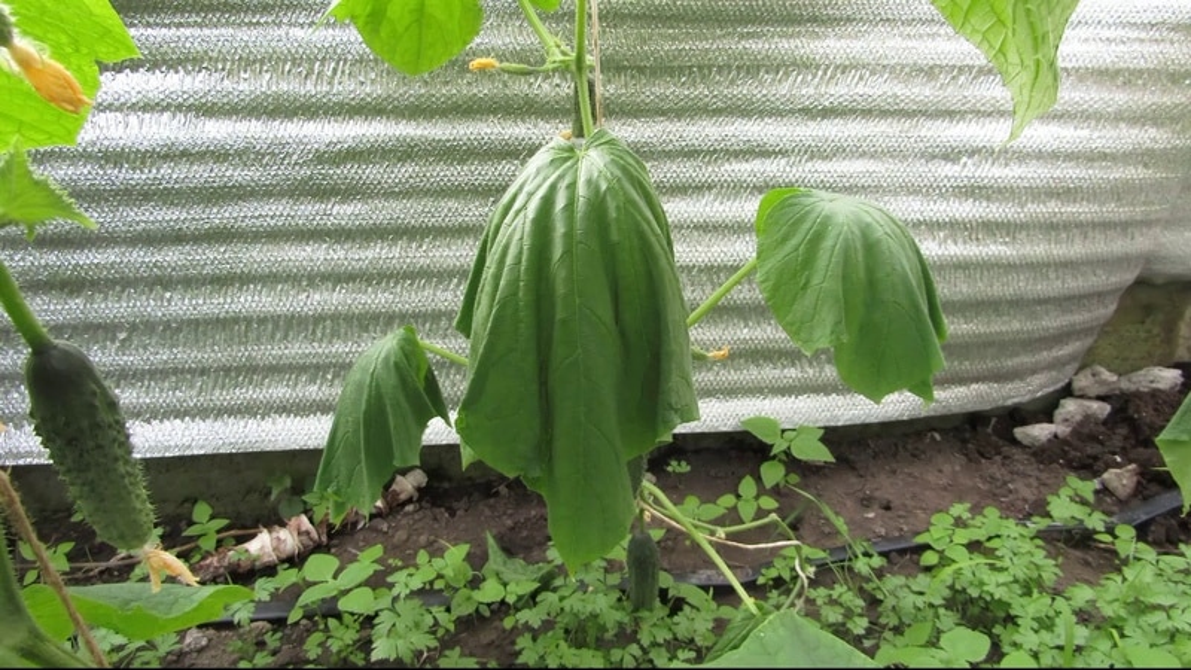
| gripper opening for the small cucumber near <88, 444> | 0.035 m |
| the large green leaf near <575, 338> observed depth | 0.479 m |
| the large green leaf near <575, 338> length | 0.209 m |
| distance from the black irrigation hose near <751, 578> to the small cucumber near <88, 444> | 0.481 m |
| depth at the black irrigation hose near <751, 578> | 0.743 m |
